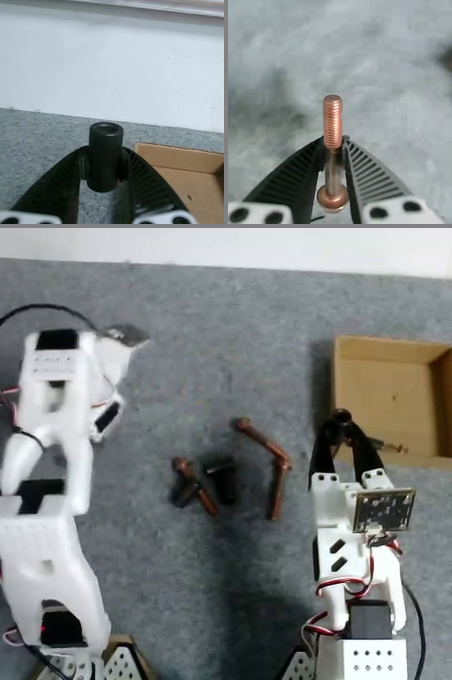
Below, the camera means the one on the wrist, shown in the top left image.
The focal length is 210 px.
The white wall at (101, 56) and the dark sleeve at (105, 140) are thirteen inches apart.
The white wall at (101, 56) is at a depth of seventeen inches.
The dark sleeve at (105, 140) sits five inches from the camera.
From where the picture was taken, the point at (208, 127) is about nineteen inches away.
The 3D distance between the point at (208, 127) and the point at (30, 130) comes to fifteen inches.
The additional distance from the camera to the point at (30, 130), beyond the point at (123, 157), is eleven inches.
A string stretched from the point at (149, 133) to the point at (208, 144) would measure five inches.
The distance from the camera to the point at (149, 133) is seventeen inches.
